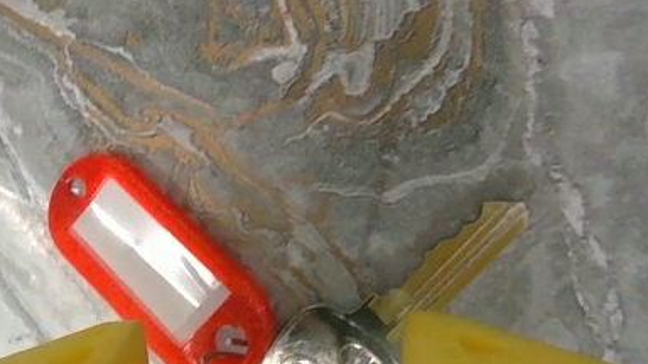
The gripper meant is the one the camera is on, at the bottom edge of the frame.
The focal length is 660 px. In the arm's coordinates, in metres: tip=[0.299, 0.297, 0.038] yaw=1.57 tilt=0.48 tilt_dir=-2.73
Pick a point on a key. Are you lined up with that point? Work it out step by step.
Key: at (454, 265)
Spot straight below the gripper: (298, 302)
Offset right in the image ≈ 0.027 m
Offset up in the image ≈ 0.008 m
Image right, in the arm's axes = (cos(yaw), sin(yaw)) = (cos(1.57), sin(1.57)) = (0.001, 1.000)
Image up, in the arm's axes = (-sin(yaw), cos(yaw)) = (-1.000, 0.001)
Move = offset right × image right + offset up × image up = 0.027 × (0.001, 1.000) + 0.008 × (-1.000, 0.001) = (-0.008, 0.027) m
New position = tip + move = (0.299, 0.297) + (-0.008, 0.027) = (0.291, 0.324) m
Distance to move = √((-0.008)² + 0.027²) = 0.028 m
Lined up (within 0.02 m)? 0.028 ≥ 0.02, so no
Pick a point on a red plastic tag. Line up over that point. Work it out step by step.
Red plastic tag: at (161, 268)
Spot straight below the gripper: (298, 302)
Offset right in the image ≈ -0.024 m
Offset up in the image ≈ 0.006 m
Image right, in the arm's axes = (cos(yaw), sin(yaw)) = (cos(1.57), sin(1.57)) = (0.001, 1.000)
Image up, in the arm's axes = (-sin(yaw), cos(yaw)) = (-1.000, 0.001)
Move = offset right × image right + offset up × image up = -0.024 × (0.001, 1.000) + 0.006 × (-1.000, 0.001) = (-0.006, -0.024) m
New position = tip + move = (0.299, 0.297) + (-0.006, -0.024) = (0.293, 0.273) m
Distance to move = √((-0.006)² + (-0.024)²) = 0.025 m
Lined up to begin with (within 0.02 m)? 0.025 ≥ 0.02, so no
